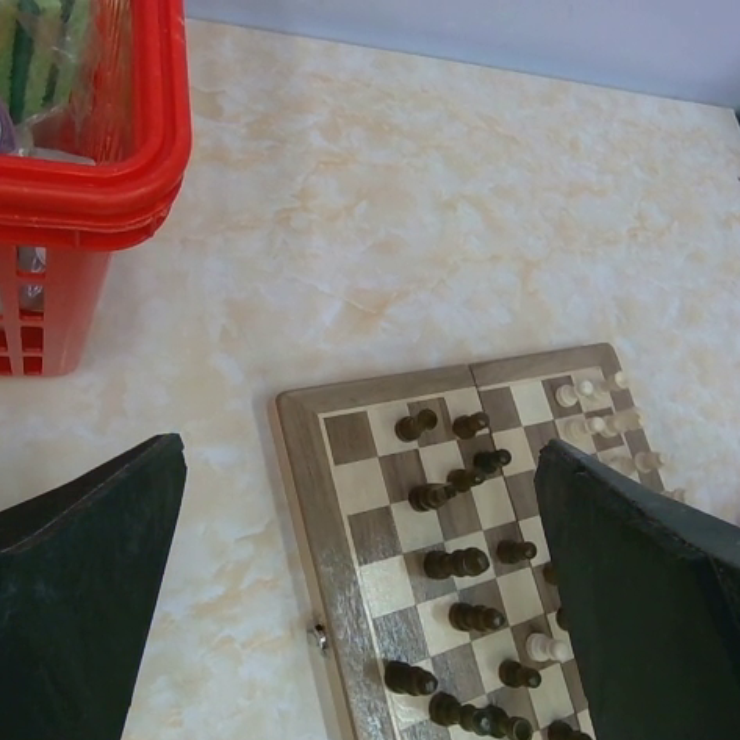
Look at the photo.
Query: Could you estimate how far the board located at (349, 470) is from the fingertips of the gripper?
Result: Around 23.4cm.
Query: Sideways move to line up with the dark pawn located at (404, 679), please.
Result: Right 2.8cm.
Query: Along the tool's pointing axis, how far past the tip is the dark pawn located at (404, 679)?
Result: Around 0.8cm.
